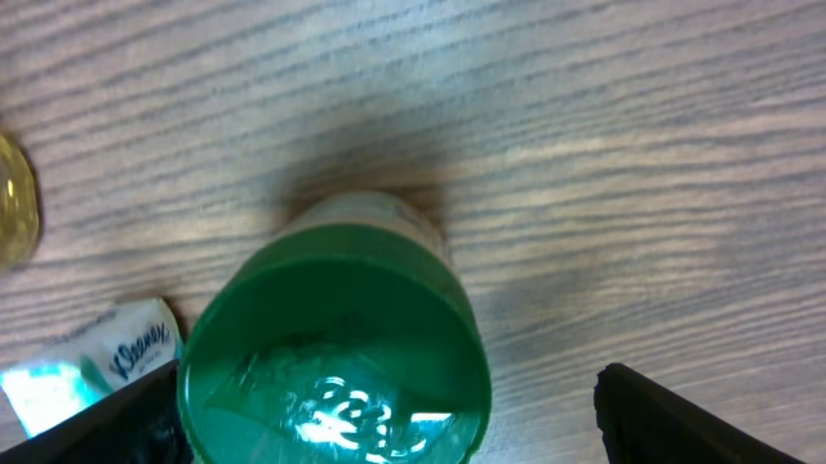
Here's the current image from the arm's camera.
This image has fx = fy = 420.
Query: Camera distance of the bottle @ [21, 213]? Answer in a sentence.
Result: I'd estimate 149 millimeters.
Query: How much approach distance remains between the fingertips and the packet @ [98, 358]? Tell me briefly.
Result: 26 millimeters or so.
Query: I need to line up with the packet @ [98, 358]. How far sideways? Tell me briefly.
Result: Maybe 95 millimeters to the left.
Query: Fingertips to the green-lidded jar @ [333, 374]: how far? Answer in a sentence.
Result: It measures 25 millimeters.
Query: How far sideways must you move the gripper to be aligned with the bottle @ [21, 213]? Answer in a sentence.
Result: It comes to 140 millimeters to the left.
